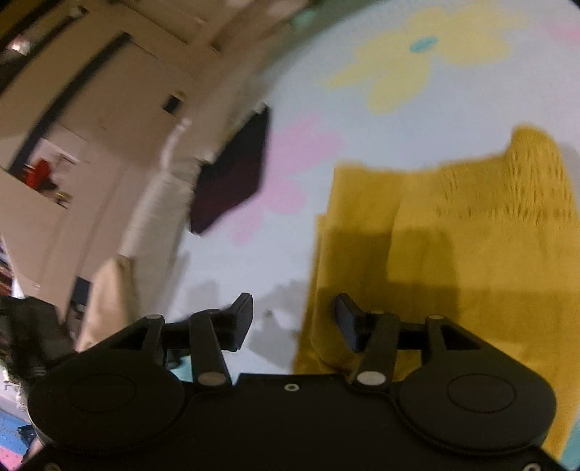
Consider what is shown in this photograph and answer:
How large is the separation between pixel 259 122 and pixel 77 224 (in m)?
0.628

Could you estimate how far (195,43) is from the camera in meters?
0.808

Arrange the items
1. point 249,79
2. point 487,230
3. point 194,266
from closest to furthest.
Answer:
point 487,230 < point 194,266 < point 249,79

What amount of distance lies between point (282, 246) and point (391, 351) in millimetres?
236

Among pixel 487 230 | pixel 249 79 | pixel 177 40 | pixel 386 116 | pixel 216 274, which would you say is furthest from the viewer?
pixel 177 40

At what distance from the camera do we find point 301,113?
0.405 meters

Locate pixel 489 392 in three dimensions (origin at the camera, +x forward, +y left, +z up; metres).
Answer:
(0.043, -0.046, -0.035)

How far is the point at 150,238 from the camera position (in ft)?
1.692

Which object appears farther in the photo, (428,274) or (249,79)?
(249,79)

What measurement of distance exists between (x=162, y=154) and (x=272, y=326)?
28.12 inches

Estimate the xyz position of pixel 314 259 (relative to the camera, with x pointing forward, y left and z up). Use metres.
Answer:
(0.255, -0.018, -0.017)

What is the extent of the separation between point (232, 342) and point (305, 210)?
0.690 feet

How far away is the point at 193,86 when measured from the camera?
85.6 centimetres

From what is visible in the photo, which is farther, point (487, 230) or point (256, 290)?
point (256, 290)

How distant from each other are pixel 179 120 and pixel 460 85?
84.2cm

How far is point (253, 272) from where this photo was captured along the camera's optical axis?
12.50 inches

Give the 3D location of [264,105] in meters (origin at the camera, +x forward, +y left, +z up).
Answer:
(0.518, 0.065, 0.290)

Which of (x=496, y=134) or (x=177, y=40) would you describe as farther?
(x=177, y=40)

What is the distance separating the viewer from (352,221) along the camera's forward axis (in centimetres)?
16.4

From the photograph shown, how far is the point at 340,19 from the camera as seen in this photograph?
1.593ft

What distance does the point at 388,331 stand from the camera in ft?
0.268

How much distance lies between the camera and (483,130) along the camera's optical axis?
0.173 m

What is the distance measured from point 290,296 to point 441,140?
20.3cm
